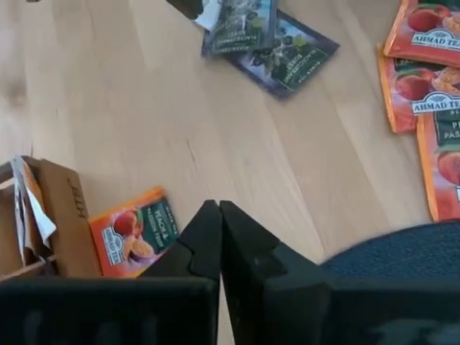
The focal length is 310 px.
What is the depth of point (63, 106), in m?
0.328
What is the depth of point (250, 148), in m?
0.258
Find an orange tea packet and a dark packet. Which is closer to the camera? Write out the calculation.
Orange tea packet: pixel (425, 87), depth ≈ 22.5 cm
Dark packet: pixel (242, 32), depth ≈ 27.6 cm
Comparison: 22.5 < 27.6
Answer: orange tea packet
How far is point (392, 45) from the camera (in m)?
0.238
